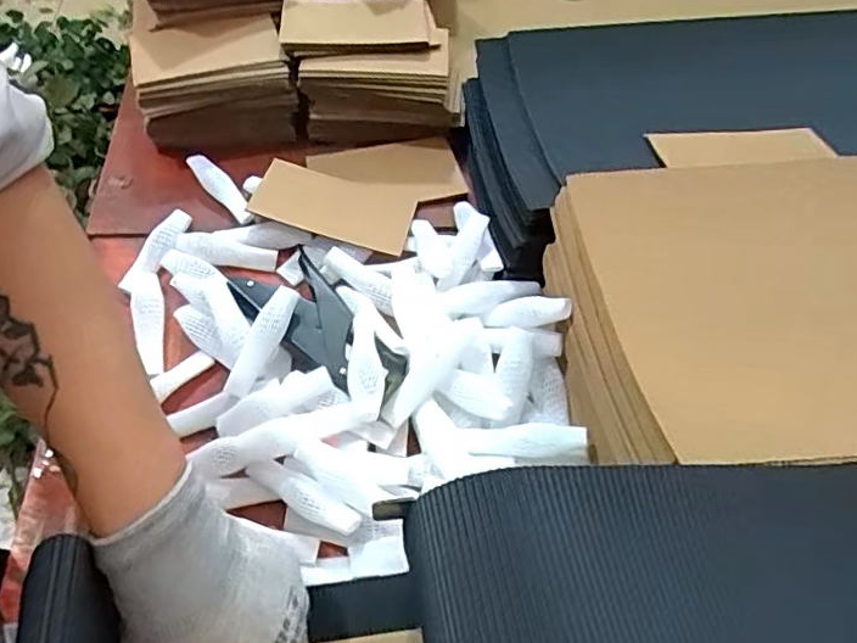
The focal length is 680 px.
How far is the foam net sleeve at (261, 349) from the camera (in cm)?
50.8
